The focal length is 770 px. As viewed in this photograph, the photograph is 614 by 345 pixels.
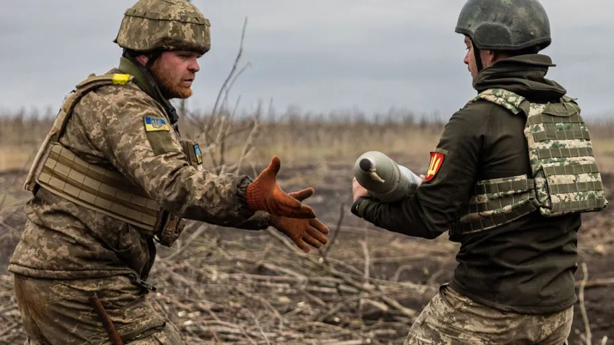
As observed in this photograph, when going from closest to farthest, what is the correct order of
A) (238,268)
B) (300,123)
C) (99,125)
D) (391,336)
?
(99,125) → (391,336) → (238,268) → (300,123)

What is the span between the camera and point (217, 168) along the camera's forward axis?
792 cm

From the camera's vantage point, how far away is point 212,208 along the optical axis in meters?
3.21

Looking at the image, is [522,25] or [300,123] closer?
[522,25]

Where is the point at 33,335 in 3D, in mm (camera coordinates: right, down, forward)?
(-1342, 800, 3770)

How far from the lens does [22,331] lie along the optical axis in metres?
6.09

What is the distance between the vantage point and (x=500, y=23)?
3803mm

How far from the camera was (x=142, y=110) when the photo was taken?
3492mm

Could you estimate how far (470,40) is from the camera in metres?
3.95

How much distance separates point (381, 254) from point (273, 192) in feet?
25.1

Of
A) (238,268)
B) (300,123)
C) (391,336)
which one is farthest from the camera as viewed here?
(300,123)

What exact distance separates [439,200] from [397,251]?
24.1 feet

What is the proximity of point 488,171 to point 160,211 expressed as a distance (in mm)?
1593

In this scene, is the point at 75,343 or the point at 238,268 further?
the point at 238,268

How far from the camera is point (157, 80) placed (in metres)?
3.90

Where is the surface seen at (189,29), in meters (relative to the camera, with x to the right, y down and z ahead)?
(-0.58, -0.71, 3.80)

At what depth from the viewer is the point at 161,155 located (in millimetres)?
3303

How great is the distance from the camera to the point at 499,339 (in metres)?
3.68

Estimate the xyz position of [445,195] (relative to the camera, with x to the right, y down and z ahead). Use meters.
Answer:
(0.65, 0.11, 3.59)

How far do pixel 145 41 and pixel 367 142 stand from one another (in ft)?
79.4

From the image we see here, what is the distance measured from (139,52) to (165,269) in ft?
13.2

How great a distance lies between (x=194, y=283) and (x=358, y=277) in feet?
5.83
